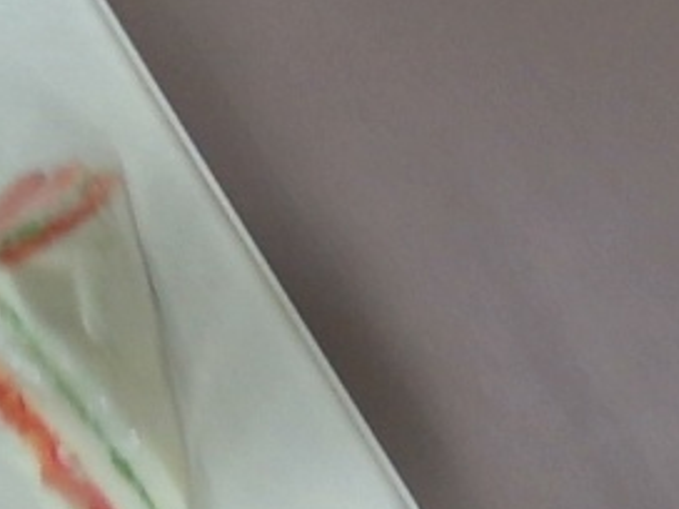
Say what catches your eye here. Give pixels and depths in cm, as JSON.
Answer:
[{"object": "wedge", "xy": [58, 355], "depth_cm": 31.2}]

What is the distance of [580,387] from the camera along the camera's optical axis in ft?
1.243

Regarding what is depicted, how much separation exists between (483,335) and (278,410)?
8.7 cm

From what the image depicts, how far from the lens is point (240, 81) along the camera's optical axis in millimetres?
393

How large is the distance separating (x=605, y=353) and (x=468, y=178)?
8.8cm

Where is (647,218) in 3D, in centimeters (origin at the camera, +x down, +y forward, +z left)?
(-1.4, 38.0, -12.3)

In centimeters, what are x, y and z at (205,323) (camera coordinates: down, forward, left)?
(2.8, 38.8, 5.3)

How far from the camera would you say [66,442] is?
335mm

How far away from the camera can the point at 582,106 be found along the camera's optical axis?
384 millimetres

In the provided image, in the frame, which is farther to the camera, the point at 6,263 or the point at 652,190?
the point at 652,190

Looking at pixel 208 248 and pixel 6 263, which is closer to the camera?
pixel 6 263

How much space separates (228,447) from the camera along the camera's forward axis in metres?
0.385

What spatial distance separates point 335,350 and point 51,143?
0.143 metres

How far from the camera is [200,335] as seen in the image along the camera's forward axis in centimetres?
38.7

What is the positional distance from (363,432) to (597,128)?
153mm

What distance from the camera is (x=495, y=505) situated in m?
0.379

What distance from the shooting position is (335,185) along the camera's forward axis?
0.388 metres

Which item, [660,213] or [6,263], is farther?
[660,213]
